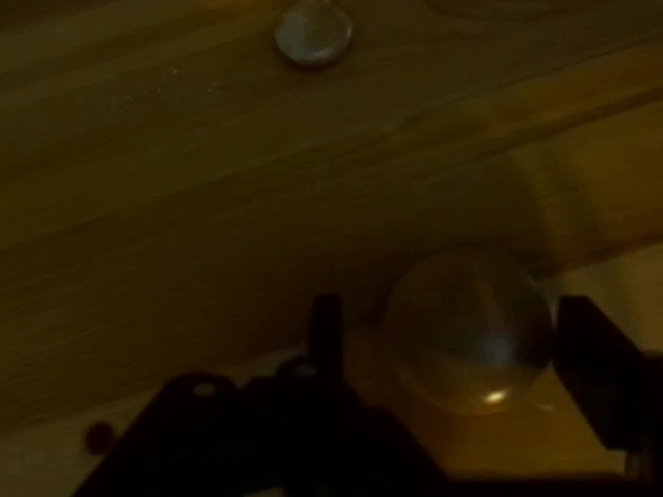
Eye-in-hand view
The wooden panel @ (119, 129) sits 37.7 centimeters from the camera.
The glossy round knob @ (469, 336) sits 17.7 centimeters from the camera.
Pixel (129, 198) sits 36.6 centimeters from the camera.
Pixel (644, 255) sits 19.6 centimeters from the camera.
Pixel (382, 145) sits 21.1 centimeters from the camera.
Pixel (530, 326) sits 17.8 centimeters from the camera.
